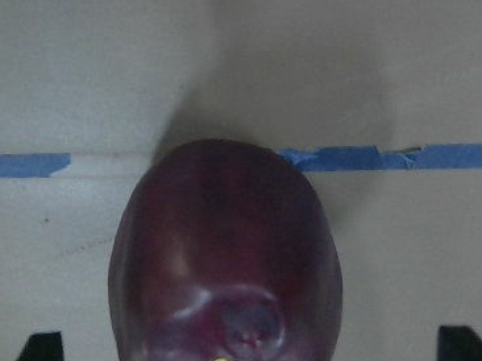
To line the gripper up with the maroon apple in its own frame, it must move 1.7 cm up.
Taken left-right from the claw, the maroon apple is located 0.5 cm left.
